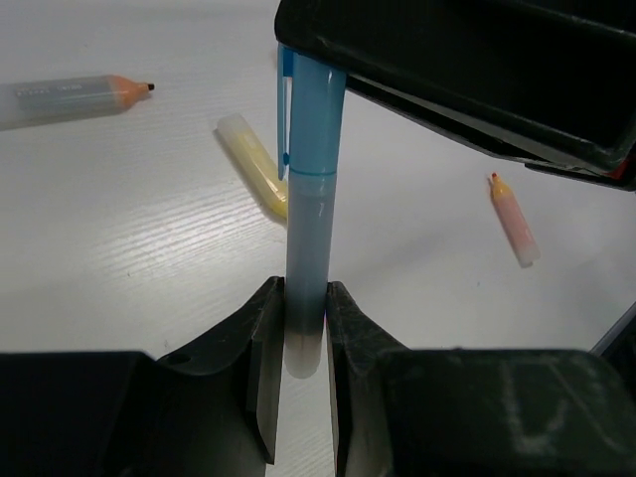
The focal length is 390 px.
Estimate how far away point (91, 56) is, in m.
0.28
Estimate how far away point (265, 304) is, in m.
0.11
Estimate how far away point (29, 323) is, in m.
0.21
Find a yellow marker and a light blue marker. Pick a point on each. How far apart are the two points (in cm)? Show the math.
Yellow marker: pixel (237, 134), depth ~ 29.2 cm
Light blue marker: pixel (319, 83), depth ~ 9.6 cm
Offset across the image ~ 7.6 cm
Depth offset = 29.2 - 9.6 = 19.6 cm
Distance = sqrt(offset across the image**2 + depth offset**2) = sqrt(7.6**2 + 19.6**2) = 21.0 cm
